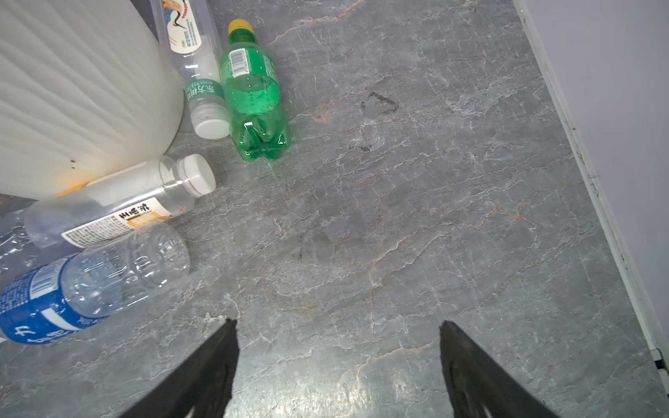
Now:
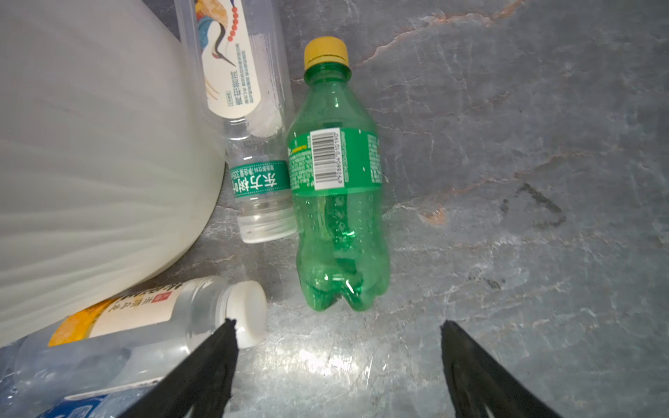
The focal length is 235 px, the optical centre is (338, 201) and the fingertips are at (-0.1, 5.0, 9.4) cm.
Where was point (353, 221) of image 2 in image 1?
[257, 91]
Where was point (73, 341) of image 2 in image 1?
[73, 191]
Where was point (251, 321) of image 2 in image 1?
[203, 174]
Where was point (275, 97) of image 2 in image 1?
[210, 43]
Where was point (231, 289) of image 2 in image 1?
[188, 157]
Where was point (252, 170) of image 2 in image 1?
[198, 82]
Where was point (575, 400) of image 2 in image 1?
[429, 208]
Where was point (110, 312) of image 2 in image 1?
[101, 176]
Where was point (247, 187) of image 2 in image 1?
[196, 92]
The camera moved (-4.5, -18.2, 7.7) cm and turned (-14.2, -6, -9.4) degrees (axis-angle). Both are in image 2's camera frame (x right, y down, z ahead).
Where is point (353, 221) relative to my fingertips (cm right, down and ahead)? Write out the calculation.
Same point in image 1: (257, 91)
Lens distortion: small
Corrected for the turn = (257, 91) rotated by (14.2, 6, 9.4) degrees = (299, 1)
Disparity in y = 1 - 221 = -220 px
Pixels from centre = 1 - 201 = -200 px
Depth = (focal length × move down - pixels from centre × move ahead) / disparity = (235 × (-18.2) - (-200) × 7.7) / (-220) = (-4277 - (-1540)) / (-220) = -2737 / (-220) = 12.4 cm
Right of the camera = (x - centre x) × depth / focal length = (353 - 338) × 12.4 / 235 = 0.8 cm
Down from the camera = (y - centre y) × depth / focal length = (221 - 201) × 12.4 / 235 = 1.1 cm
From the fingertips = (right, down, depth) - fingertips = (0.8, 1.1, 12.4) - (-0.1, 5.0, 9.4) = (0.9, -3.9, 3.0) cm
Would the fingertips close on that exact spot? no
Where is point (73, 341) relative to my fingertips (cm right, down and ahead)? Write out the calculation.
Same point in image 1: (73, 191)
Lens distortion: small
Corrected for the turn = (73, 191) rotated by (14.2, 6, 9.4) degrees = (119, 95)
Disparity in y = 95 - 341 = -246 px
Pixels from centre = 95 - 201 = -106 px
Depth = (focal length × move down - pixels from centre × move ahead) / disparity = (235 × (-18.2) - (-106) × 7.7) / (-246) = (-4277 - (-816.2)) / (-246) = -3460.8 / (-246) = 14.1 cm
Right of the camera ≈ -15.9 cm
Down from the camera ≈ 7.9 cm
From the fingertips = (right, down, depth) - fingertips = (-15.9, 7.9, 14.1) - (-0.1, 5.0, 9.4) = (-15.8, 2.9, 4.7) cm
Would the fingertips close on that exact spot? no
